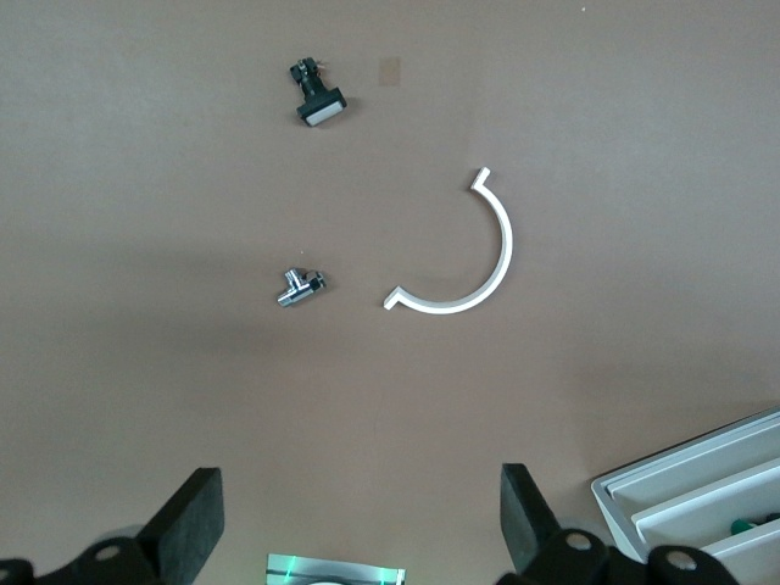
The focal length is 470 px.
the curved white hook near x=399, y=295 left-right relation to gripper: Right.
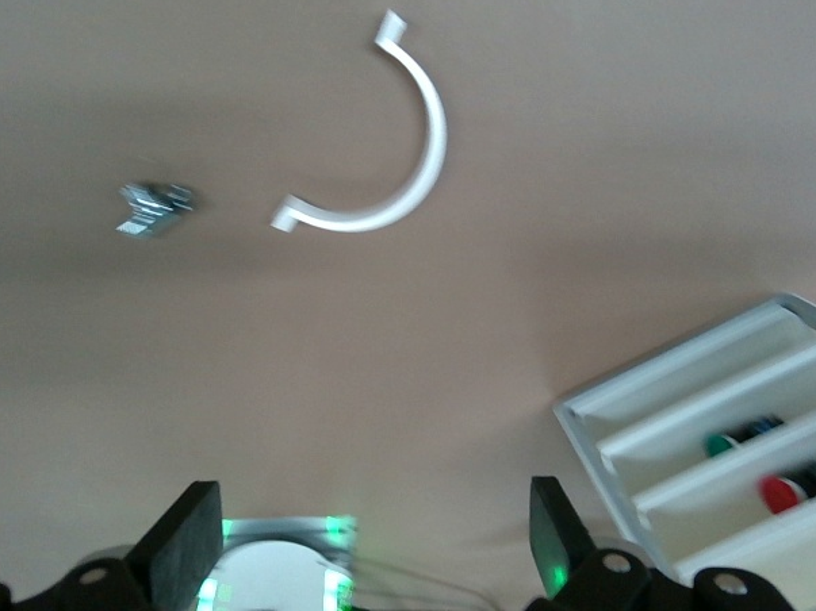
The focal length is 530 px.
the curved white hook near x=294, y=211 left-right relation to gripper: Left.
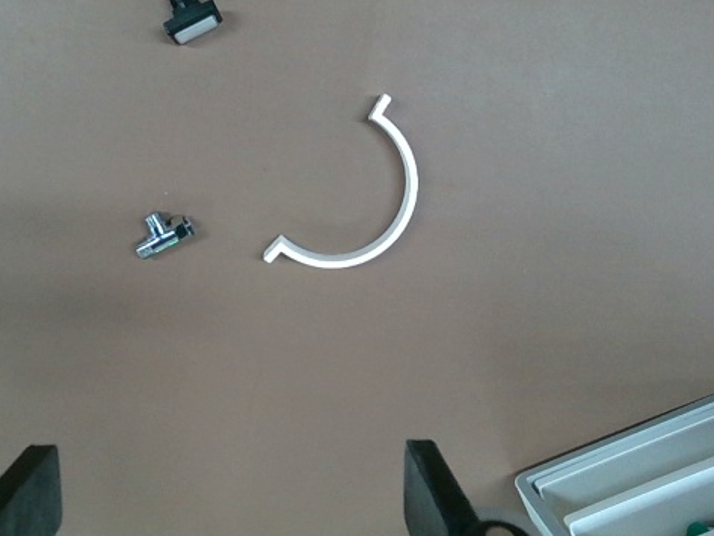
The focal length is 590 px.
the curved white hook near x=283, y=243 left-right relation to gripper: Right.
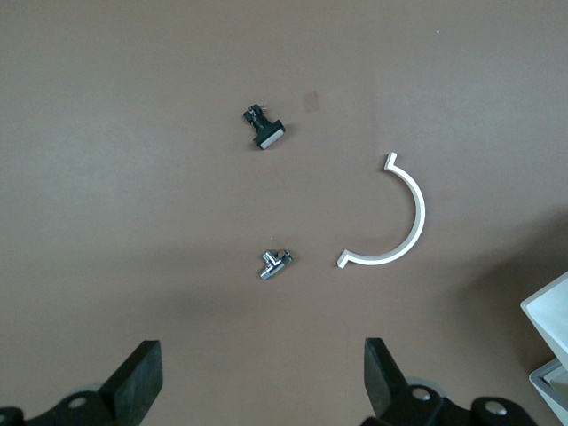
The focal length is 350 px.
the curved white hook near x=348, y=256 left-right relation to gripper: Right.
